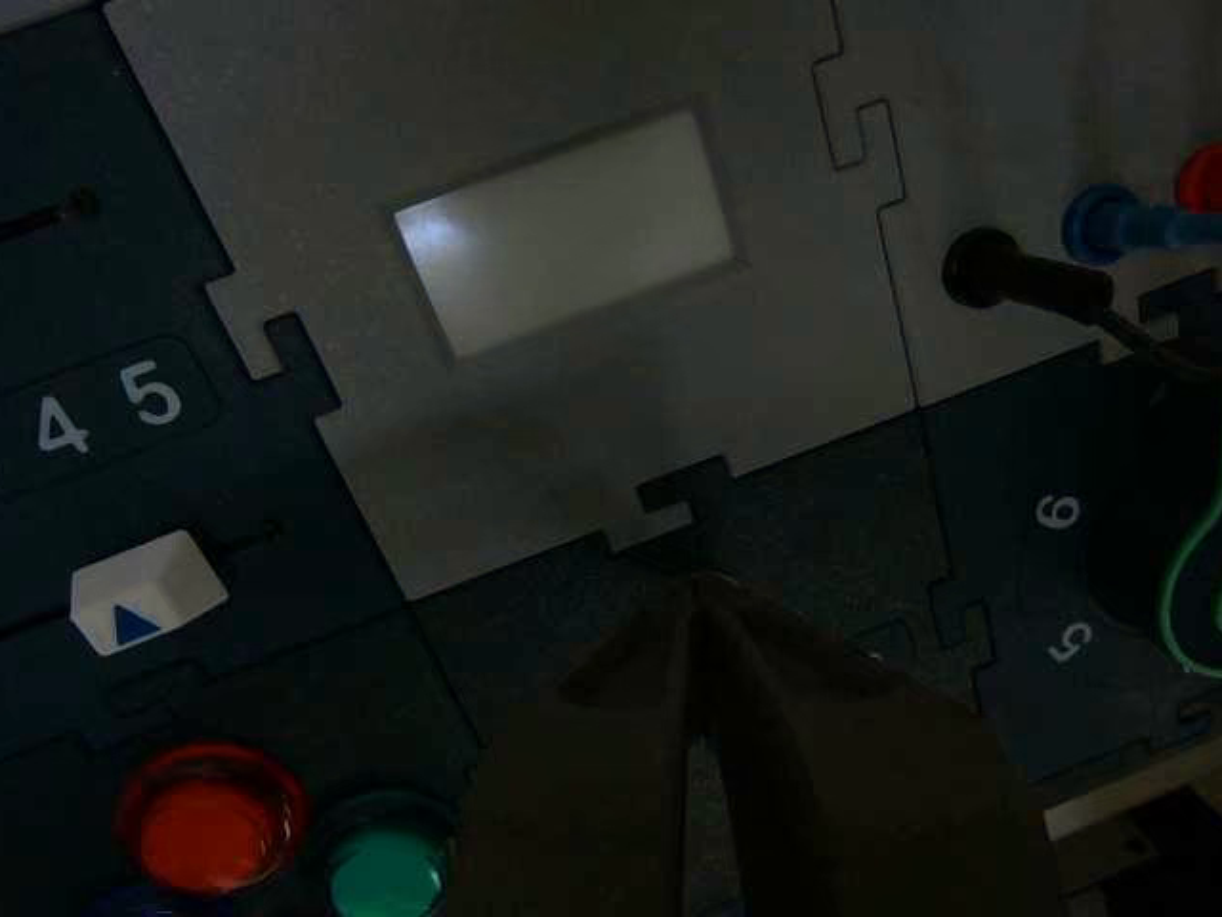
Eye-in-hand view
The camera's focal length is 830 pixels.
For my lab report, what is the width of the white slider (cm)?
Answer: approx. 1.4 cm
